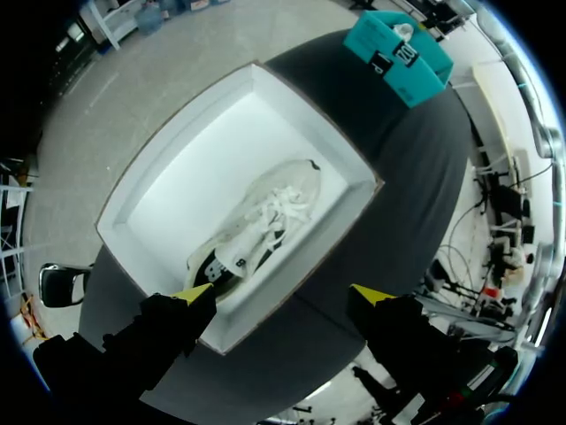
### How far is the white box @ x=178, y=177 away from the shoe @ x=261, y=226? Answer in a sentence.
It comes to 193 millimeters.

### depth from camera for the white box @ x=178, y=177
Tell me briefly.
298 millimeters from the camera.

### What depth would a depth sensor at the camera report for the point at x=210, y=243? Tell me briefly.
229 millimeters or so.

### the depth at the shoe @ x=261, y=226? Tell me briefly.
Estimated at 239 millimeters.

### Could you estimate how far the point at x=210, y=236 is from the camera? Answer in a sentence.
That's 314 millimeters.

### What is the distance between the camera and the point at x=164, y=205? Tell me briefly.
Looks like 294 millimeters.

### What's the distance to the point at x=169, y=152 from the camera position? Tell me briefly.
About 265 millimeters.

